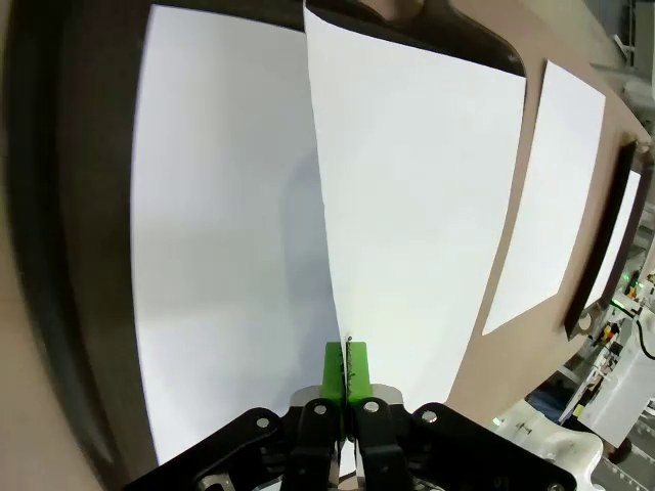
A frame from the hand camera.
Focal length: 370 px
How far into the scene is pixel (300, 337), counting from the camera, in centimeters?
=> The camera is 23.2 cm from pixel (300, 337).
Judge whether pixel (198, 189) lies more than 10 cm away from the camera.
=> yes
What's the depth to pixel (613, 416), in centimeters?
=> I'd say 167.1 cm.
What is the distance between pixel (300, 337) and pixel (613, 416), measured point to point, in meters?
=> Around 2.595 m.
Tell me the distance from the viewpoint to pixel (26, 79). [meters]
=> 0.099 m from the camera.
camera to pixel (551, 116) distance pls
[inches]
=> That's 11.7 in.
